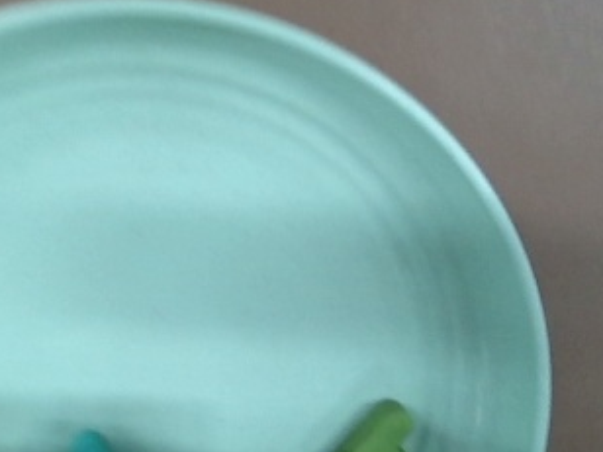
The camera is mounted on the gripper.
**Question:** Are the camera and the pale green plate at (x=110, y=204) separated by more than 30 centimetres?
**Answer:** no

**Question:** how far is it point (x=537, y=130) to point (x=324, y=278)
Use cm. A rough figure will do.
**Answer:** About 7 centimetres apart.

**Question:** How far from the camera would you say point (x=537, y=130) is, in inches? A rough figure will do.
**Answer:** It's about 8 inches away.

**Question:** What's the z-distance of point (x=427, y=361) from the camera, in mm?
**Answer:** Somewhere near 198 millimetres.

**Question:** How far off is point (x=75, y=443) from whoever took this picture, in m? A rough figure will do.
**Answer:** Approximately 0.19 metres.

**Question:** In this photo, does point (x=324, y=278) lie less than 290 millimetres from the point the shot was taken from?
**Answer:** yes

